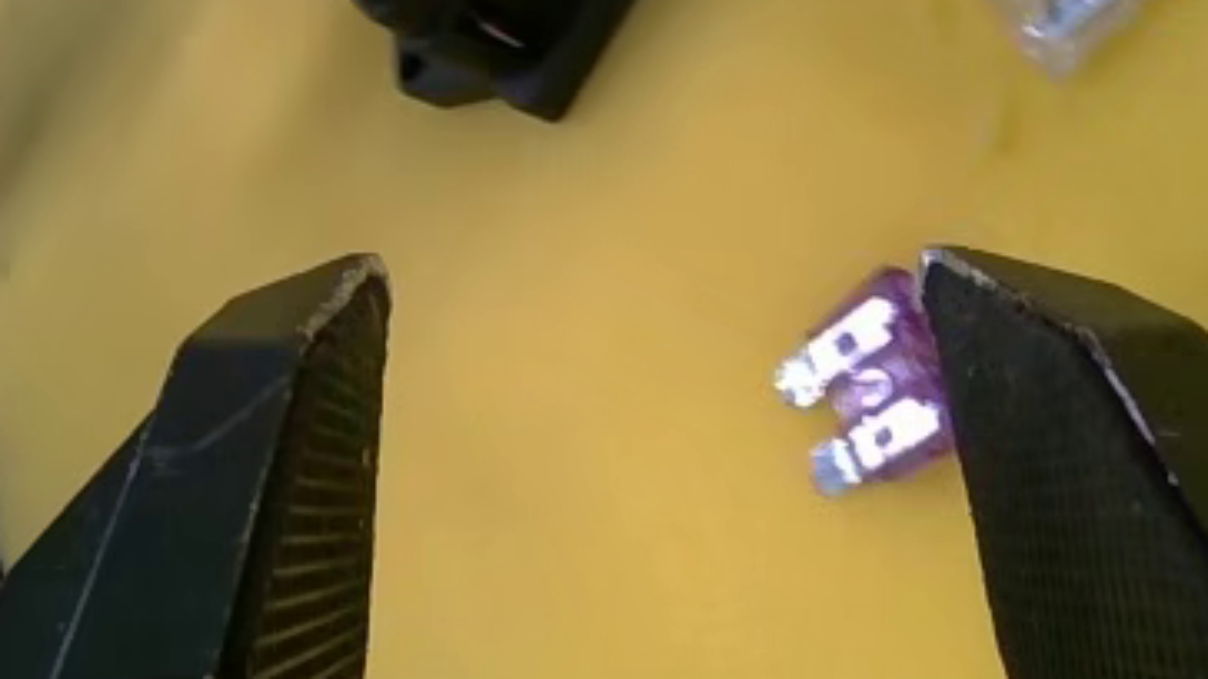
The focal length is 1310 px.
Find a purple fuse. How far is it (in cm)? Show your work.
Location: (870, 364)
Endpoints: (838, 310), (891, 479)
Size in pixels = √((891 − 838)² + (479 − 310)²) = 177 px
Actual size ≈ 1.8 cm
Distance from the camera = focal length × actual size / size in pixels = 1310 × 1.8 / 177 = 13.3 cm
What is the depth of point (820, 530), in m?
0.131
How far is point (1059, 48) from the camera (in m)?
0.124
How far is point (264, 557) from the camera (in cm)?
6.4
